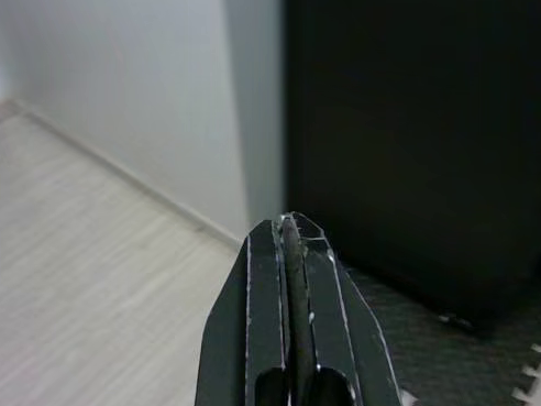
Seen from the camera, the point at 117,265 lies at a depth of 43 in.
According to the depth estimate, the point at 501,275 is 31 in from the camera.
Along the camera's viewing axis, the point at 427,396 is 33 in out.
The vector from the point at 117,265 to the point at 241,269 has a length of 42 in.
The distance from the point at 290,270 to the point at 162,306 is 38 in.
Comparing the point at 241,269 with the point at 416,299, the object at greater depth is the point at 416,299.
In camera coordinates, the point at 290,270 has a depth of 3 in.
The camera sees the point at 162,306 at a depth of 39 in.
